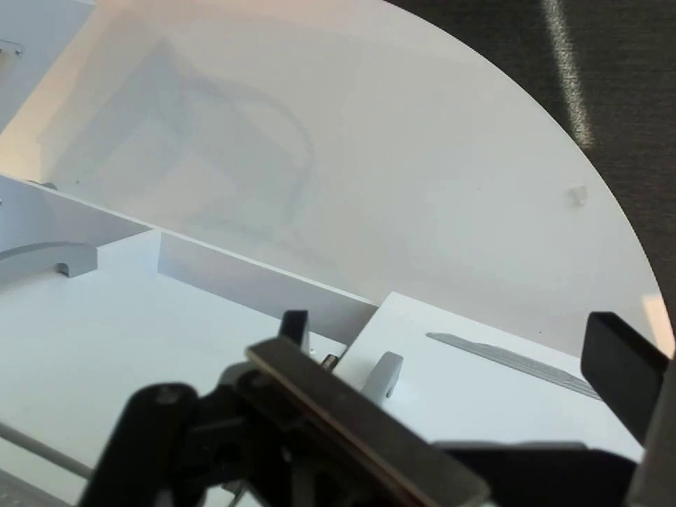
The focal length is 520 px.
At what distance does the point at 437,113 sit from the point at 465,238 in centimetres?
12.3

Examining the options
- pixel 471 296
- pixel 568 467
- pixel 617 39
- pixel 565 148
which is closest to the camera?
pixel 568 467

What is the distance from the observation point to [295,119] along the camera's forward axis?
0.535m

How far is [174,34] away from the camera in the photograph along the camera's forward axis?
0.554 m

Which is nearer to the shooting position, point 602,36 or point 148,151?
point 148,151

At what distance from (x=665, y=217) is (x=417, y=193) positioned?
0.906m

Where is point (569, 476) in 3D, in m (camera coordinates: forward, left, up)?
(0.085, -0.039, -0.037)

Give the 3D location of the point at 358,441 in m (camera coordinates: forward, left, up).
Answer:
(0.083, -0.003, -0.030)

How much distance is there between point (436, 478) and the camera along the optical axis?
73 mm

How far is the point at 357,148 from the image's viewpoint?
0.521 meters

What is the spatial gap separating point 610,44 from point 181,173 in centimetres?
96.0

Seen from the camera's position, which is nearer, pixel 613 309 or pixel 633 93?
pixel 613 309

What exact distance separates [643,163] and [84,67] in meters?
1.095

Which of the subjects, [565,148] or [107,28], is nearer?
[565,148]

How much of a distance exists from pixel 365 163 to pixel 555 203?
0.610 ft

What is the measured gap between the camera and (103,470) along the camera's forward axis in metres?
0.082

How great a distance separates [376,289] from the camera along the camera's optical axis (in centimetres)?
55.3

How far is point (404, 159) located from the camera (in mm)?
509

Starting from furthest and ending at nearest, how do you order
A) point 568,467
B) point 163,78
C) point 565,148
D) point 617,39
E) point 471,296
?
point 617,39, point 163,78, point 471,296, point 565,148, point 568,467

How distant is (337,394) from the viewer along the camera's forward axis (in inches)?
3.87

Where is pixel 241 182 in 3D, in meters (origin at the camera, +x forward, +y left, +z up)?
(0.573, 0.106, 0.078)

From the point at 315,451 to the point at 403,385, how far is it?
26.7cm

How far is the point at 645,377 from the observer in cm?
12.9
